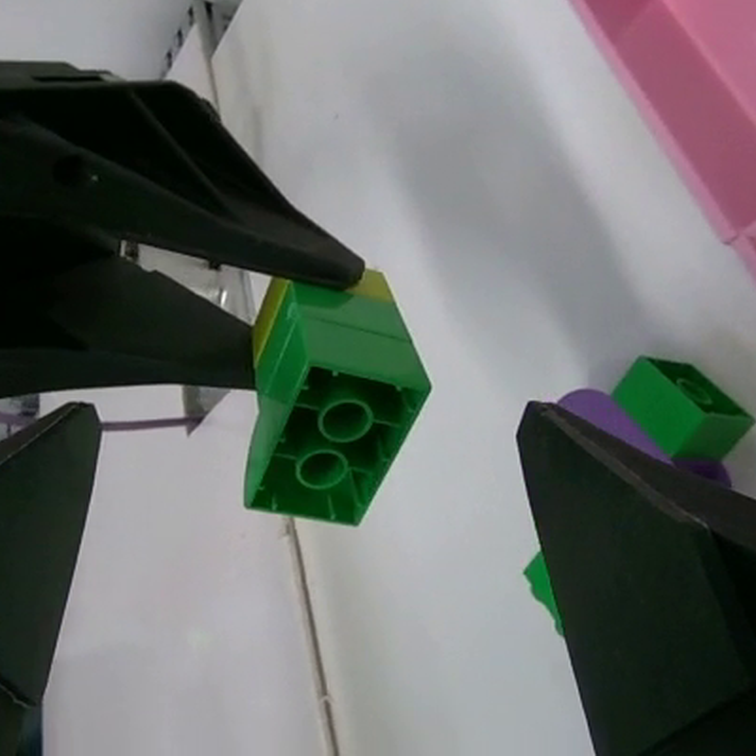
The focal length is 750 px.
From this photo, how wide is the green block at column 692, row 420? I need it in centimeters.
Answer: About 4.3 cm.
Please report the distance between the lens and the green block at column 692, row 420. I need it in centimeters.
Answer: About 23.8 cm.
